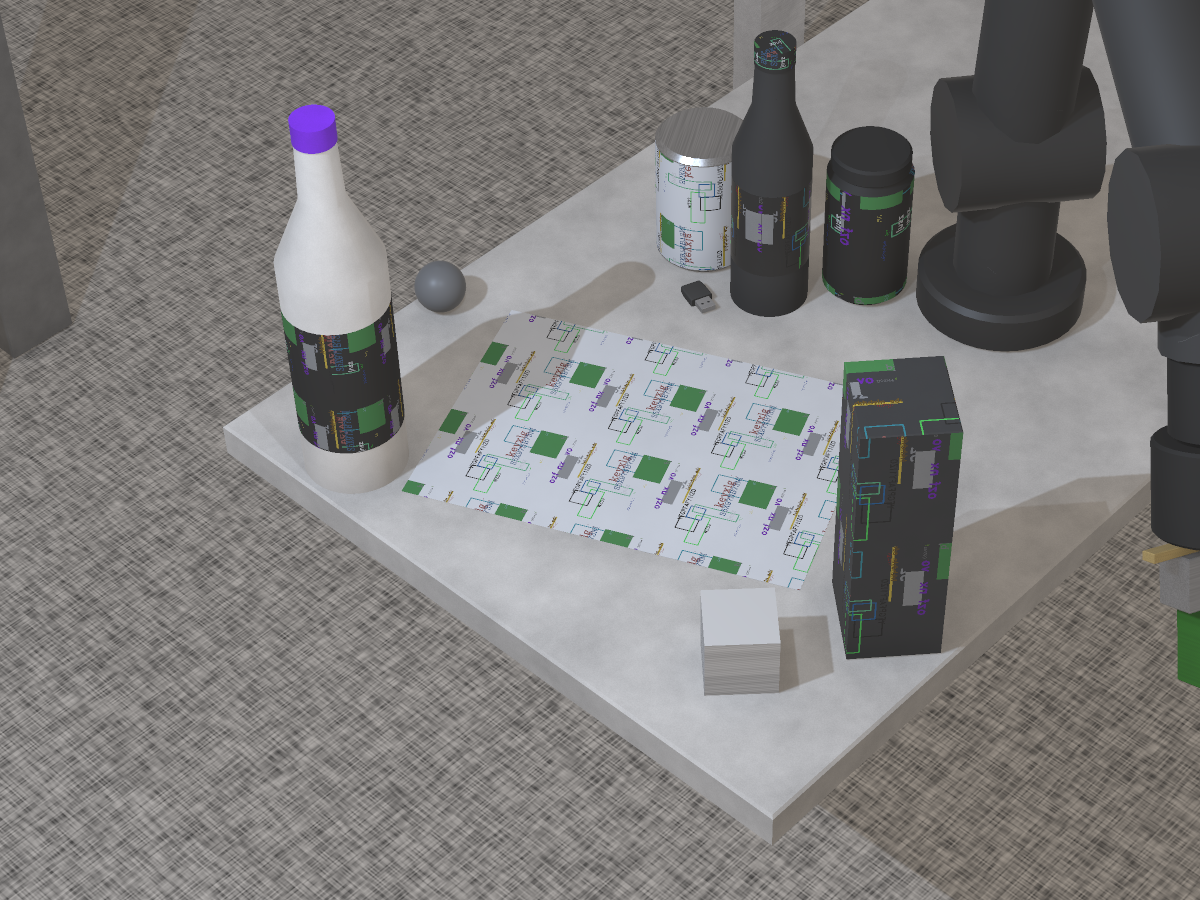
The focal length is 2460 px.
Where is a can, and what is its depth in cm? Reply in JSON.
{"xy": [695, 188], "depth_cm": 186.0}
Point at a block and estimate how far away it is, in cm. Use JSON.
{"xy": [739, 641], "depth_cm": 157.6}
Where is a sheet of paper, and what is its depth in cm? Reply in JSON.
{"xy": [643, 448], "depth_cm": 177.8}
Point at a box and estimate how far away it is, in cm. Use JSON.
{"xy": [895, 505], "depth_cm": 152.9}
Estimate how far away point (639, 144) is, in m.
3.386
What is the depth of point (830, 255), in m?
1.867
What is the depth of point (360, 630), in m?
2.748
